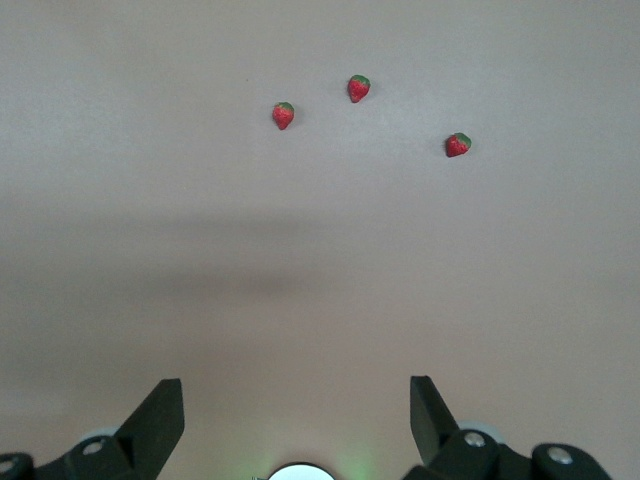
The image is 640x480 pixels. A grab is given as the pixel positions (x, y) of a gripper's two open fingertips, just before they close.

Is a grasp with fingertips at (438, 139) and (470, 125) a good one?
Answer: No

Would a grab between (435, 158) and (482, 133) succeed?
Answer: Yes

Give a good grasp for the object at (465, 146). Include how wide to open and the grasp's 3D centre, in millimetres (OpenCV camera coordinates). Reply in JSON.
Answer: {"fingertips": [[440, 138], [474, 150]], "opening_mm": 56, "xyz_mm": [206, -148, 589]}

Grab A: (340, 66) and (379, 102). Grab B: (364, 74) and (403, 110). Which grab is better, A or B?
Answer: A

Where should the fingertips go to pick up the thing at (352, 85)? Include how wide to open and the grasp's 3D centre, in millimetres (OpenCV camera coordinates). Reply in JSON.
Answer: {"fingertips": [[341, 81], [374, 93]], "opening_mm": 51, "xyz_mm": [53, -230, 576]}

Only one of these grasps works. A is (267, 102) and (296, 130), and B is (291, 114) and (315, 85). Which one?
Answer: A

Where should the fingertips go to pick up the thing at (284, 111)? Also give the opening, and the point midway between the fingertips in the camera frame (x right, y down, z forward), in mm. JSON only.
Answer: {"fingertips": [[271, 129], [296, 101]], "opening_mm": 56, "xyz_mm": [-58, -191, 586]}

